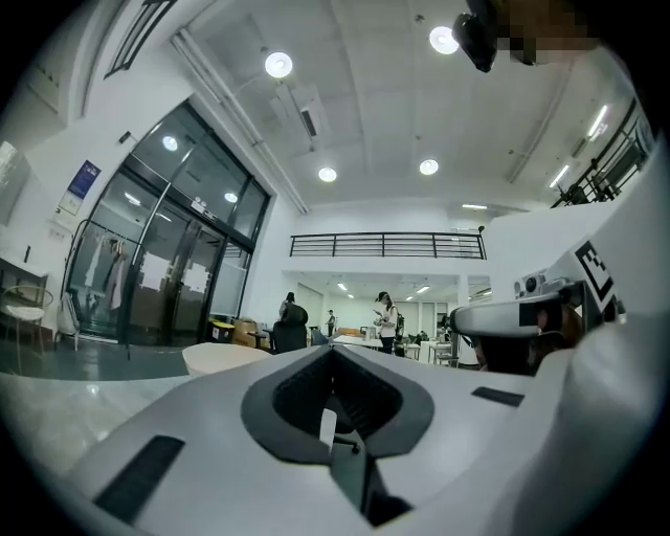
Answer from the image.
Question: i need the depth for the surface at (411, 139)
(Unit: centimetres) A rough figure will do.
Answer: Roughly 325cm

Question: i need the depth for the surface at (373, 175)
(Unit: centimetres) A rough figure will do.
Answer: Roughly 454cm

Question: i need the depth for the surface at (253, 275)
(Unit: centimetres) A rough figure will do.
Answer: Roughly 379cm

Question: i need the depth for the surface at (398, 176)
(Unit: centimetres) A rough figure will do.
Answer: Roughly 441cm

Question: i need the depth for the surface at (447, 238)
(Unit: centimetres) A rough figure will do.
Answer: Roughly 401cm

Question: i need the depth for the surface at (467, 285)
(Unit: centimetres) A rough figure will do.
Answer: Roughly 332cm

